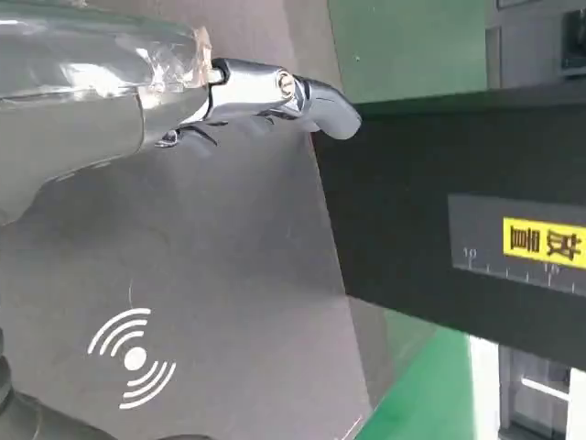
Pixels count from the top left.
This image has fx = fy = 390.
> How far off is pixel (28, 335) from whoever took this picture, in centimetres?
The range from the camera to pixel (28, 335) is 14.9 centimetres.
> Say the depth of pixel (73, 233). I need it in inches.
The range from the camera to pixel (73, 233) is 6.2 inches.
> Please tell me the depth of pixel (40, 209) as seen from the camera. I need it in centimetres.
The camera is separated from pixel (40, 209) by 14.7 centimetres.
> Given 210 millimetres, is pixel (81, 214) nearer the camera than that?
Yes
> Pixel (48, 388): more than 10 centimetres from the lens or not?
Yes
